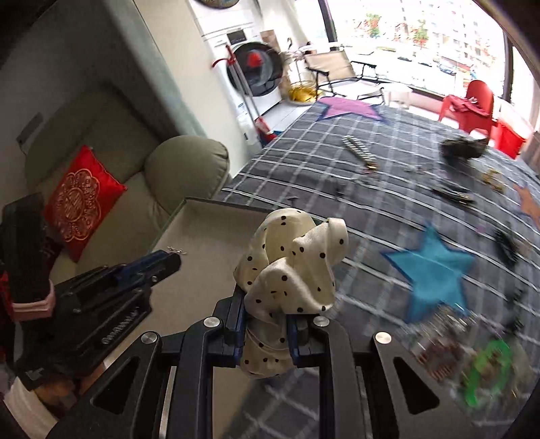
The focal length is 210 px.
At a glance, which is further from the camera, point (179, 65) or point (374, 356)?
point (179, 65)

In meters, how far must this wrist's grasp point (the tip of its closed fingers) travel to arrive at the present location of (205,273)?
0.142

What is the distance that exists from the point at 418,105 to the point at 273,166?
5.597 feet

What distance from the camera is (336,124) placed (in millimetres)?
368

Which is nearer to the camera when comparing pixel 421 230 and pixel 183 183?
pixel 421 230

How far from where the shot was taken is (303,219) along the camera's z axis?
0.105m

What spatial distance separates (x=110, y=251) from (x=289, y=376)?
60.1 cm

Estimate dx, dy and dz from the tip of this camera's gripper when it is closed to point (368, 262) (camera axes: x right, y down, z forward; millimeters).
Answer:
(112, -2, 73)

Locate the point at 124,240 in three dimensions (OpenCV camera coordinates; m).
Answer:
(-0.402, 0.029, 0.498)

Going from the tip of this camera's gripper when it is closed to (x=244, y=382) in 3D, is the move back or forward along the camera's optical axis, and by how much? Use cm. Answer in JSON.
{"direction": "forward", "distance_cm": 3.6}

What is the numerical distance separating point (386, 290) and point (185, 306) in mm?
229

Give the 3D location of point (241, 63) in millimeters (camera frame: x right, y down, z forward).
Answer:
(-167, -1234, 1159)

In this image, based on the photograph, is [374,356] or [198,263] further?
[198,263]

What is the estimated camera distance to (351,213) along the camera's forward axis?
0.243 meters

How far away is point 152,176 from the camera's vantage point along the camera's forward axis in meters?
0.621

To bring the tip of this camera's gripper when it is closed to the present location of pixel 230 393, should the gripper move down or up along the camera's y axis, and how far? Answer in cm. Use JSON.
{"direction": "down", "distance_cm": 12.6}

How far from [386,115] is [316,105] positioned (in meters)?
0.176

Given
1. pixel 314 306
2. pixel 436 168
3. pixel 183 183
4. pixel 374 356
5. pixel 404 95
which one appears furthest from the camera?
pixel 404 95

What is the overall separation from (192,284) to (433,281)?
284 mm

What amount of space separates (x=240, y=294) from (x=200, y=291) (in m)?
0.152

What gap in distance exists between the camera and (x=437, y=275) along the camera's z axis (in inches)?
6.52

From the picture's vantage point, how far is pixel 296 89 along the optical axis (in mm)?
1653

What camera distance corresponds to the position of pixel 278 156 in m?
0.346

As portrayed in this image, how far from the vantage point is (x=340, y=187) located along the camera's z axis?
10.61 inches

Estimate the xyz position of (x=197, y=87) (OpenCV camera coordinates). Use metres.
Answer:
(-0.318, -0.681, 0.781)

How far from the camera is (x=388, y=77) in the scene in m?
1.261

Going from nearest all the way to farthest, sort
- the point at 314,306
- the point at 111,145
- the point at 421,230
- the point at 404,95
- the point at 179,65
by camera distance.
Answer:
1. the point at 314,306
2. the point at 421,230
3. the point at 179,65
4. the point at 111,145
5. the point at 404,95
